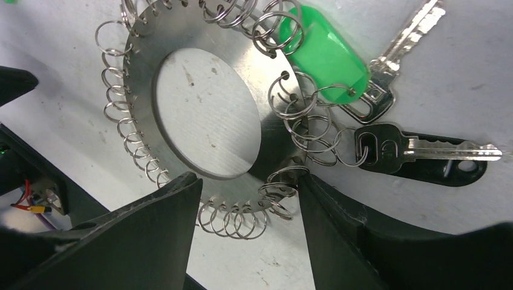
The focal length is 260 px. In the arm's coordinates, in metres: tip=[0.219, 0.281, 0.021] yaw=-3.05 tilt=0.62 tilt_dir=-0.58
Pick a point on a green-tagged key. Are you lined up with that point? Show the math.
Green-tagged key: at (325, 57)
Going straight down, the gripper lands at: (260, 165)
Error right in the image ≈ 0.032 m
Error up in the image ≈ 0.066 m
Image right, in the arm's axes = (cos(yaw), sin(yaw)) = (cos(-3.05), sin(-3.05)) = (-0.996, -0.091)
Image up, in the arm's axes = (-sin(yaw), cos(yaw)) = (0.091, -0.996)
Move = error right × image right + error up × image up = 0.032 × (-0.996, -0.091) + 0.066 × (0.091, -0.996) = (-0.026, -0.069) m
Goal = tip + move = (0.219, 0.281) + (-0.026, -0.069) = (0.193, 0.212) m
Length of the move = √((-0.026)² + (-0.069)²) = 0.074 m
Lined up (within 0.02 m)? 0.074 ≥ 0.02, so no
